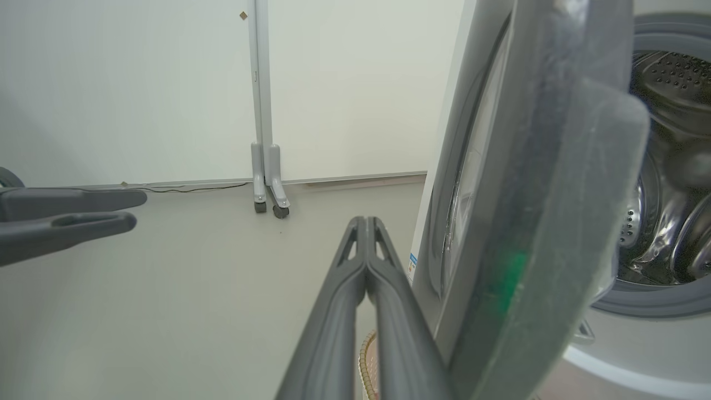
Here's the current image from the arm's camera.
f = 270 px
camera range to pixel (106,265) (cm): 81
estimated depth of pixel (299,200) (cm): 127
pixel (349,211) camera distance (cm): 116
